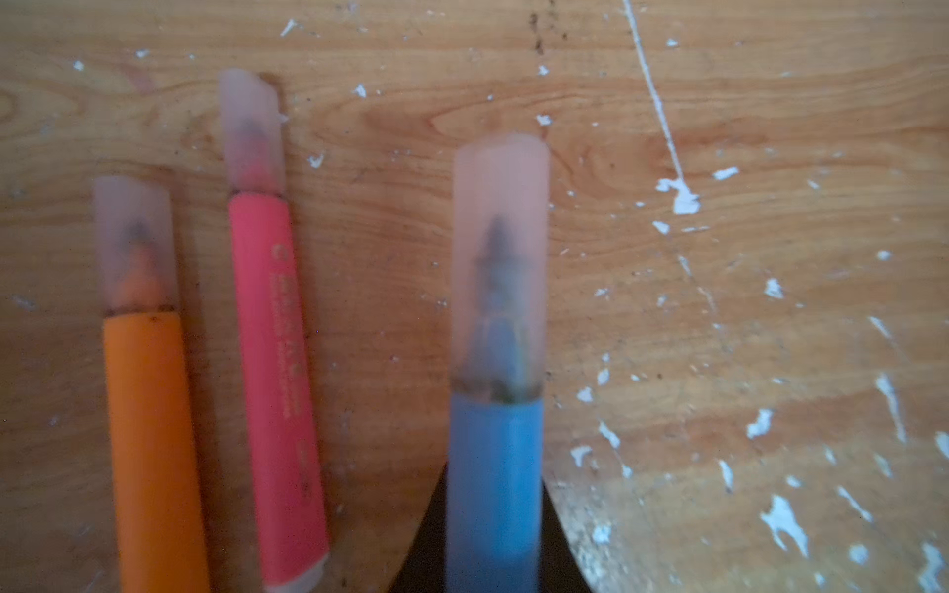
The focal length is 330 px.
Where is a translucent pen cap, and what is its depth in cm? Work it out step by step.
Position in the image: (133, 204)
Edge pixels: (129, 178), (140, 312)
Size in the image = √((140 - 129)² + (312 - 178)²) = 134 px
Actual size ≈ 3.6 cm
Distance from the camera = focal length × actual size / size in the image = 330 × 3.6 / 134 = 8.9 cm
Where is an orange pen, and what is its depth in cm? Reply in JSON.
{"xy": [163, 557], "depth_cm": 8.1}
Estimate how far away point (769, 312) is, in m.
0.12
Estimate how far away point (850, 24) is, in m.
0.14
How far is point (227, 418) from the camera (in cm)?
9.7
